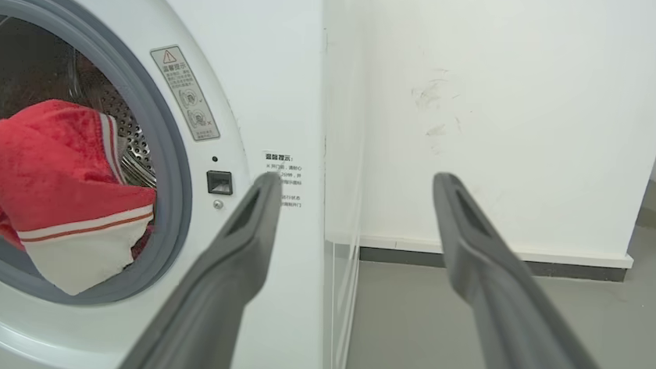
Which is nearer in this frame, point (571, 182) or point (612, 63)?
point (612, 63)

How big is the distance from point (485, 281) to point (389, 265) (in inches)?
39.78

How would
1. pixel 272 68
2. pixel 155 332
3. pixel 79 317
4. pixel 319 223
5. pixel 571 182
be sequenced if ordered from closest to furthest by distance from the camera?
pixel 155 332 → pixel 272 68 → pixel 319 223 → pixel 79 317 → pixel 571 182

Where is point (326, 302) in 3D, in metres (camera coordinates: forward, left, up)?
(0.386, 0.001, -0.115)

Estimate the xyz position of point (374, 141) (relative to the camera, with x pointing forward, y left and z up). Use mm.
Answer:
(947, -115, 109)

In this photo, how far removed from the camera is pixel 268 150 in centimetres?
31.7

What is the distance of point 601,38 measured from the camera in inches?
29.90

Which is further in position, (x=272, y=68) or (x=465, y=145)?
(x=465, y=145)

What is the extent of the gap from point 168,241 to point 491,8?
2.513 feet

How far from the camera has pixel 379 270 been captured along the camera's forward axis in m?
1.035

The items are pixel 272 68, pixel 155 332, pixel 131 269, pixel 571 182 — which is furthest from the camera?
pixel 571 182

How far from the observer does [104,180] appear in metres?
0.344

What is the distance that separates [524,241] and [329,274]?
76.6 cm

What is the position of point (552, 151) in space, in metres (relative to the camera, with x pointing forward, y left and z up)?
(0.870, -0.527, 0.078)

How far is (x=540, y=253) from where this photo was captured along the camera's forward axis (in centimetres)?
96.3

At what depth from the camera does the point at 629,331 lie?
2.665ft

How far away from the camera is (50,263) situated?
342 millimetres

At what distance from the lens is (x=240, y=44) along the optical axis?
0.941 ft

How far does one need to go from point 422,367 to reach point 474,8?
74.2 centimetres

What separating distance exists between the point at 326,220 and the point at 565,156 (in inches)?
30.41

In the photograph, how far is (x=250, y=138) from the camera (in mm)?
316

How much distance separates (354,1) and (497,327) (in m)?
0.411
